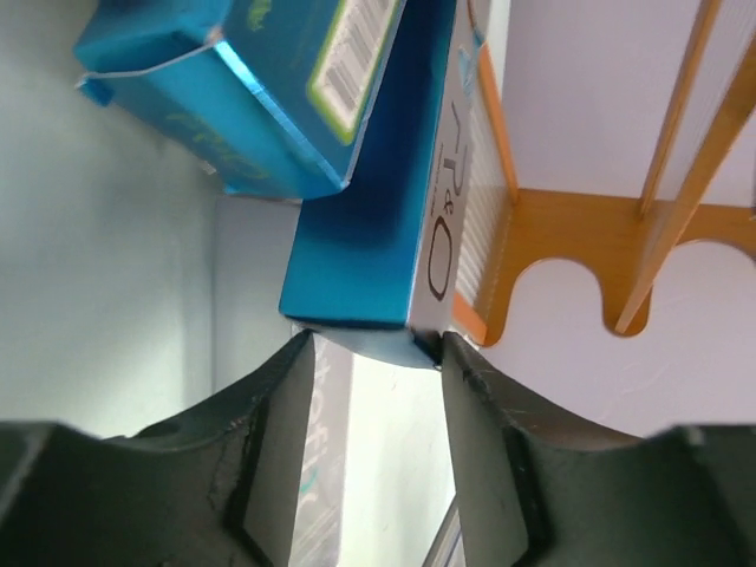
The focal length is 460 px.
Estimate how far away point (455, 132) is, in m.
0.144
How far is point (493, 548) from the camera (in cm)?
8.1
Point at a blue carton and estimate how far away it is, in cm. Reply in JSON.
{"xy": [264, 85], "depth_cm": 8.4}
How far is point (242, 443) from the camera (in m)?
0.072
